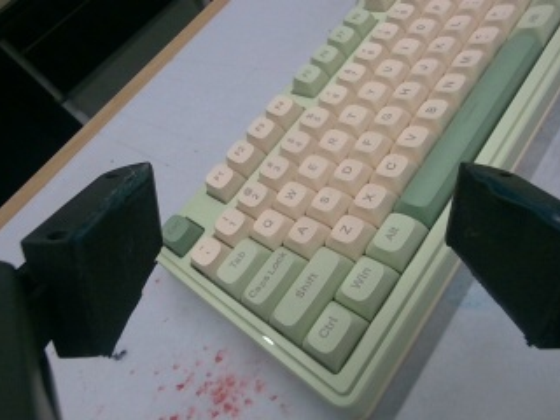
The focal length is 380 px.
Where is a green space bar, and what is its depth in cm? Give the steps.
Position in the image: (426, 196)
Opposite edges: (455, 117), (485, 138)
Size in pixels = sqrt((485 - 455)**2 + (138 - 117)**2) = 37 px
Real size ~ 1.7 cm
Distance from the camera = focal length * real size / size in pixels = 380 * 1.7 / 37 = 17.5 cm
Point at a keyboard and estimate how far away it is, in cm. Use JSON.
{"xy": [305, 237], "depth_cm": 17.3}
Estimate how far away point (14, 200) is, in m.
0.44
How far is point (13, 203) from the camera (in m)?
0.44
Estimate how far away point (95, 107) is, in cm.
156.6
